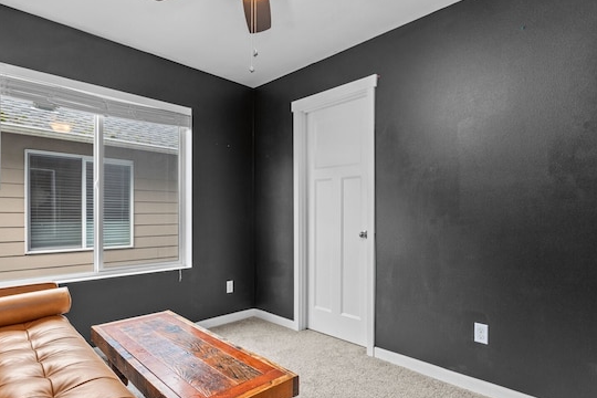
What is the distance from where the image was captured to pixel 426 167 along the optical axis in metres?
2.66

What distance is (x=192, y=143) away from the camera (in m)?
3.50

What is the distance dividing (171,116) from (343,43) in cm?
166

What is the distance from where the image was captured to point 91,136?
2954mm

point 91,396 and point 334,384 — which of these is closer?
point 91,396

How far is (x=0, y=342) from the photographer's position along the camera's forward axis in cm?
173

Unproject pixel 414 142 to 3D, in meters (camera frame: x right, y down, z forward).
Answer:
(0.85, -0.42, 2.73)

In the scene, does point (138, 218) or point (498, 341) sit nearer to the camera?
point (498, 341)

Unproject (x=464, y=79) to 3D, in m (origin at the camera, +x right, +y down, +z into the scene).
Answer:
(1.10, -0.80, 2.50)

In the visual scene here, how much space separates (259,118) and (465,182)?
2307 mm

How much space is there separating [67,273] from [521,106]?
3418 millimetres

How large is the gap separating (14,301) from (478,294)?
2.84 metres

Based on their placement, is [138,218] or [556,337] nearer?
[556,337]

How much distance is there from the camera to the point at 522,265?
7.27ft

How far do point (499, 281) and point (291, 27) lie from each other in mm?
2307

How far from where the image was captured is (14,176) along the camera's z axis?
261cm

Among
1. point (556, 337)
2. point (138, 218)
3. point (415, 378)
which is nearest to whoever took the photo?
point (556, 337)

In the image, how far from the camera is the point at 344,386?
2.37 m

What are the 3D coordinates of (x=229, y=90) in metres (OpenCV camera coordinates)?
(-0.74, -1.15, 3.84)

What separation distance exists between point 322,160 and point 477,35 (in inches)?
61.1

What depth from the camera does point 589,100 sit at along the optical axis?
2.04 meters

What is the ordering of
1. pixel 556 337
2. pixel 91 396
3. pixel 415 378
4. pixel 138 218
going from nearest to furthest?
pixel 91 396 < pixel 556 337 < pixel 415 378 < pixel 138 218

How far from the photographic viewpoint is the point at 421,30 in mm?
2724
